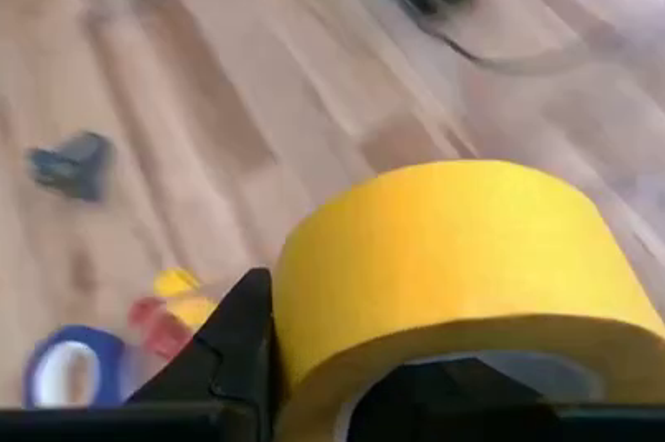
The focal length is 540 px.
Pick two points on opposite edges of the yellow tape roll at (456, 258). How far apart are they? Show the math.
True span ≈ 5.0 cm
Opposite edges: (280, 357), (624, 258)
Apparent span = √((624 - 280)² + (357 - 258)²) = 358 px
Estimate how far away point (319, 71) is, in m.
0.344
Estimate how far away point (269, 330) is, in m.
0.078
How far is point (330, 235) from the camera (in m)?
0.075
